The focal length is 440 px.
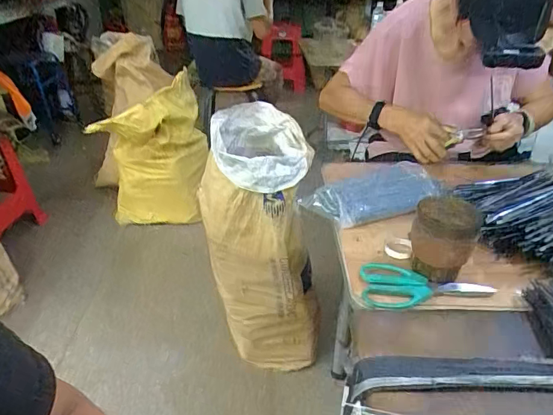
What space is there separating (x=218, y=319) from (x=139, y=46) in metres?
1.078

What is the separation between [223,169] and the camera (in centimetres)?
96.9

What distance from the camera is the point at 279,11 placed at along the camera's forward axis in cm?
250.6

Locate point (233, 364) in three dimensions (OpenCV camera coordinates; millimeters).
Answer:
(-122, 442, 1244)

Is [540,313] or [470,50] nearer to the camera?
[540,313]

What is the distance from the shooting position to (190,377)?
1226mm

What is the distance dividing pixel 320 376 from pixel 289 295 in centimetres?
28.8

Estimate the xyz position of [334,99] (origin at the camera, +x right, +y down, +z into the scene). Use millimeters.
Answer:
(146, -271, 1106)

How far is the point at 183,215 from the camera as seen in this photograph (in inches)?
65.28

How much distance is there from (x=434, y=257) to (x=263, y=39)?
1822 millimetres

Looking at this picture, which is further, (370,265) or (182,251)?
(182,251)

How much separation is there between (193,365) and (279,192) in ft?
2.042

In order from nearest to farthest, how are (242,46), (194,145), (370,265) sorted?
(370,265)
(194,145)
(242,46)

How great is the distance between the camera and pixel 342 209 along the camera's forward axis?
0.768m

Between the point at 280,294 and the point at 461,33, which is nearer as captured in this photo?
the point at 461,33

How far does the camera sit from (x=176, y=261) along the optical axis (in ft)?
5.404

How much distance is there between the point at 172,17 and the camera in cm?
246.9

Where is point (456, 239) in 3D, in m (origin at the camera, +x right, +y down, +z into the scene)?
(0.238, 0.043, 0.582)

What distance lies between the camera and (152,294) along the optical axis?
157.8 centimetres

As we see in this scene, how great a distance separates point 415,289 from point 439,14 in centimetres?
88.8

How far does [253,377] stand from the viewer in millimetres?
1205

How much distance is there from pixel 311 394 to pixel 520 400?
78.0 centimetres

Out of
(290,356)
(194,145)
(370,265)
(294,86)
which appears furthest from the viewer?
(294,86)
